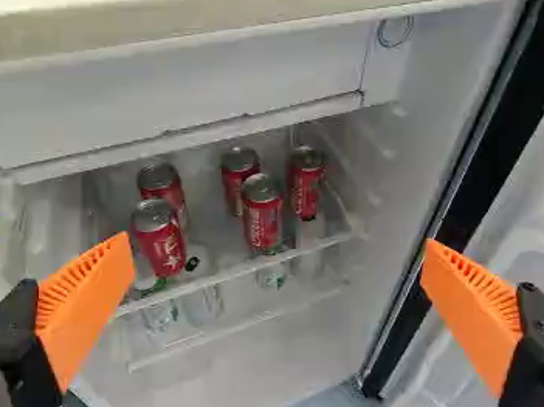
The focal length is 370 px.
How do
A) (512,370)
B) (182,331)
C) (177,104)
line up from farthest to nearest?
1. (182,331)
2. (177,104)
3. (512,370)

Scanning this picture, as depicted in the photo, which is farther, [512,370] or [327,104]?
[327,104]

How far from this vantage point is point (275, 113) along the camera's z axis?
1.208 ft

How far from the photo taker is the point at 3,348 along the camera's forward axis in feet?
0.379

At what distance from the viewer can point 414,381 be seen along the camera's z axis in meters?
0.543

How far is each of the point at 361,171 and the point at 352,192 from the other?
2.21 inches

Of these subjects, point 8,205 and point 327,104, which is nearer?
point 8,205

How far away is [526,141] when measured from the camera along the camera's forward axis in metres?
0.299

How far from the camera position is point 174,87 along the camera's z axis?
0.296 meters

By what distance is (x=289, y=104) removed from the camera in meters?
0.357

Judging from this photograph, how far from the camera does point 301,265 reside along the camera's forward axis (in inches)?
26.59

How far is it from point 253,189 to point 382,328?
34.2cm

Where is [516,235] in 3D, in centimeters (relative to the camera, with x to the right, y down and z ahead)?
(19.7, 2.6, 29.7)

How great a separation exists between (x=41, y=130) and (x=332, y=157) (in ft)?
1.387

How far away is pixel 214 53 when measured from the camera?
286mm

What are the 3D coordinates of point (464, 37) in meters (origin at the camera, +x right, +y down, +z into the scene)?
(0.162, -0.139, 0.295)

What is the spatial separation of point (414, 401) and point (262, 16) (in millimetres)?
601
